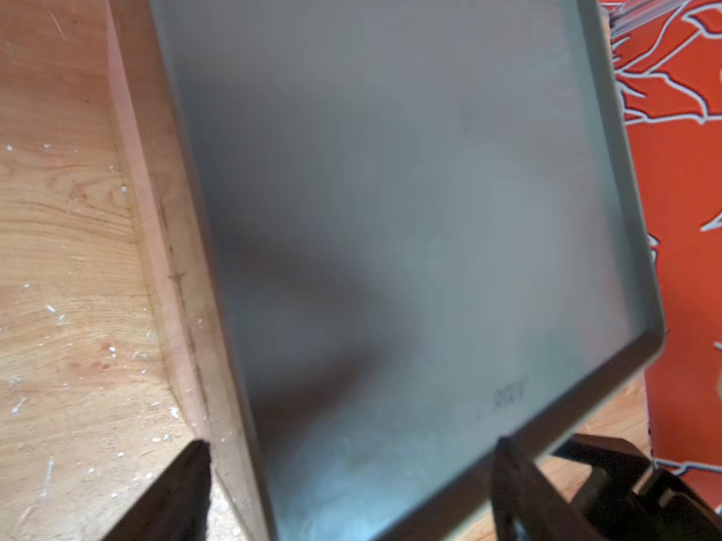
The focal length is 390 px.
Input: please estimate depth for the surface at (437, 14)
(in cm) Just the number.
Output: 12.1
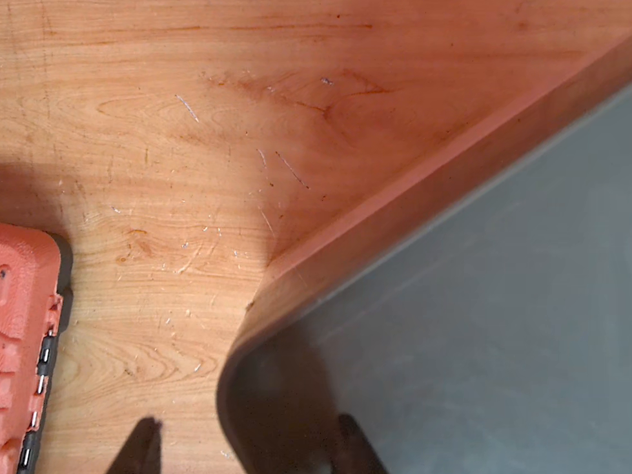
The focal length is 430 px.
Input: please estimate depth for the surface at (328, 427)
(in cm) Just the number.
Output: 9.9
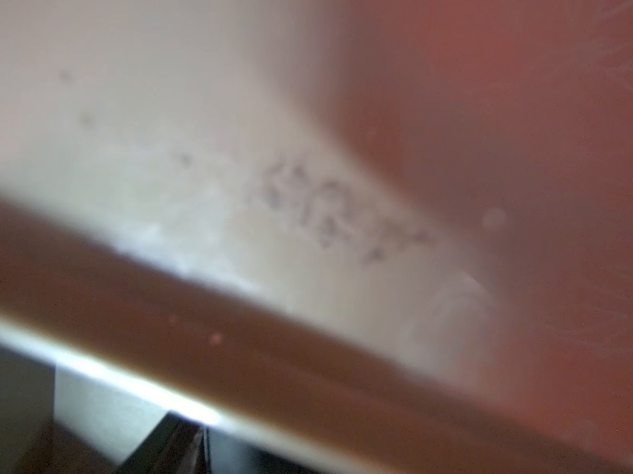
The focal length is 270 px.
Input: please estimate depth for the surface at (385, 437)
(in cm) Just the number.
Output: 7.9
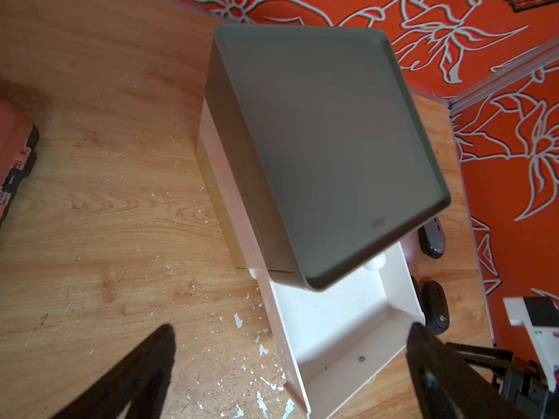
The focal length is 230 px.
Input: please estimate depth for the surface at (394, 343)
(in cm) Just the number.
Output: 31.9
